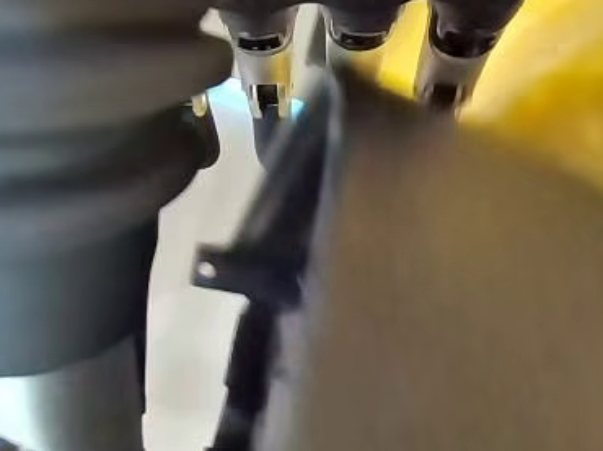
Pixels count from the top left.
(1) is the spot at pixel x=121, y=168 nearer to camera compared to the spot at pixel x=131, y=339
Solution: Yes
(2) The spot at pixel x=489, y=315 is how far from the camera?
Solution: 10 cm
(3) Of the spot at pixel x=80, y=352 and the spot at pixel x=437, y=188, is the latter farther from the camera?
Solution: Yes
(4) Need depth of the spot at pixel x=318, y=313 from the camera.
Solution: 9 cm
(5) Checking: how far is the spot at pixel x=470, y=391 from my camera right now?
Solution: 9 cm
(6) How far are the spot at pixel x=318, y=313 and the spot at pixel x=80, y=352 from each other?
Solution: 4 cm
